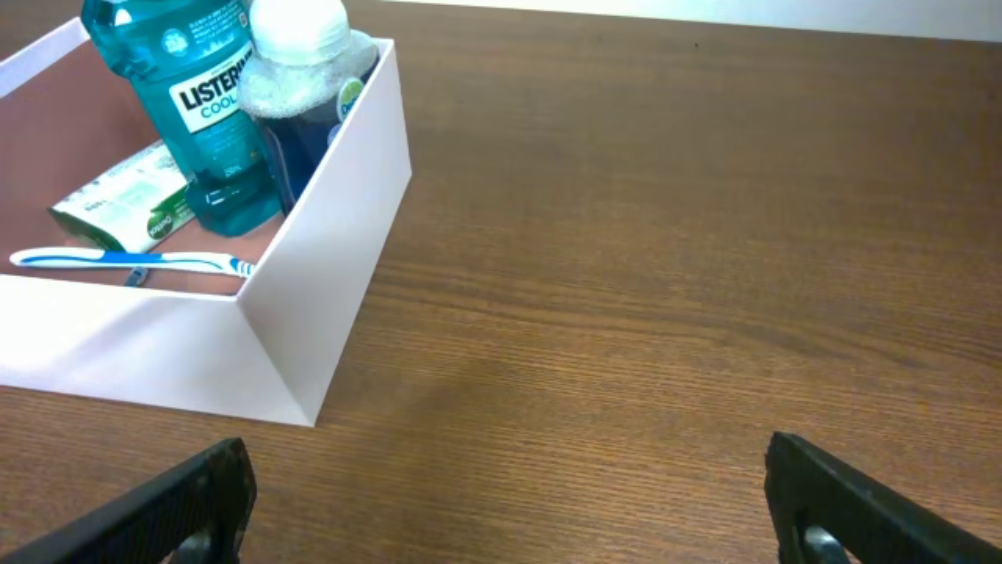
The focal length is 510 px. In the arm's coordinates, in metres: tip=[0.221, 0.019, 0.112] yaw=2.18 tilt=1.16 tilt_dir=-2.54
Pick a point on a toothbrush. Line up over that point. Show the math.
Toothbrush: at (50, 257)
Going straight down, the gripper lands: below the image
Gap right in the image ≈ -0.249 m
Gap up in the image ≈ 0.158 m
Image right, in the arm's axes = (cos(yaw), sin(yaw)) = (cos(2.18), sin(2.18)) = (-0.572, 0.820)
Image up, in the arm's axes = (-sin(yaw), cos(yaw)) = (-0.820, -0.572)
Move = gap right * image right + gap up * image up = -0.249 * (-0.572, 0.820) + 0.158 * (-0.820, -0.572) = (0.013, -0.295) m
Target = tip + move = (0.221, 0.019) + (0.013, -0.295) = (0.234, -0.276) m
Distance to move = sqrt(0.013^2 + (-0.295)^2) = 0.295 m
Already lined up (within 0.02 m)? 0.295 >= 0.02, so no
